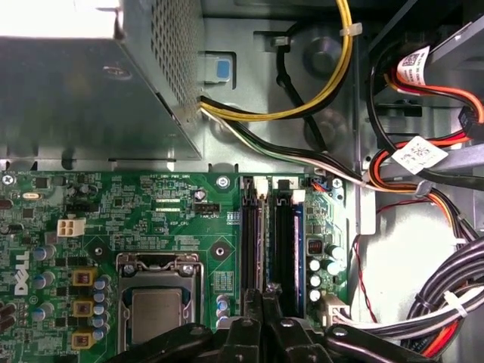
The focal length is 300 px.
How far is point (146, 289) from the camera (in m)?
0.18
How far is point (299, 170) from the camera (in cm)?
19.6
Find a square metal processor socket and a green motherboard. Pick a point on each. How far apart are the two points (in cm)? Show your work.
Square metal processor socket: pixel (156, 308), depth ≈ 17.8 cm
Green motherboard: pixel (115, 259), depth ≈ 18.5 cm
Offset across the image ≈ 3.9 cm
Depth offset = 18.5 − 17.8 = 0.7 cm
Distance = √(offset across the image² + depth offset²) = √(3.9² + 0.7²) = 4.0 cm
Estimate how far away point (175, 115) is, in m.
0.10
